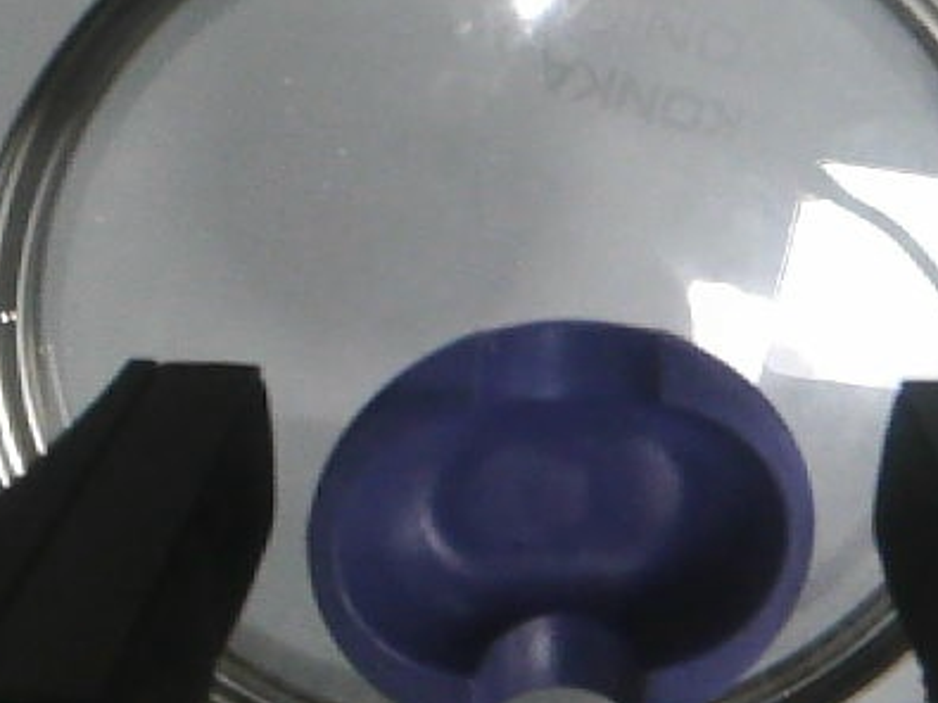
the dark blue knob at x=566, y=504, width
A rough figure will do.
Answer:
Around 6 cm across.
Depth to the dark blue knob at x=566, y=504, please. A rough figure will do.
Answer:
Its depth is about 14 cm.
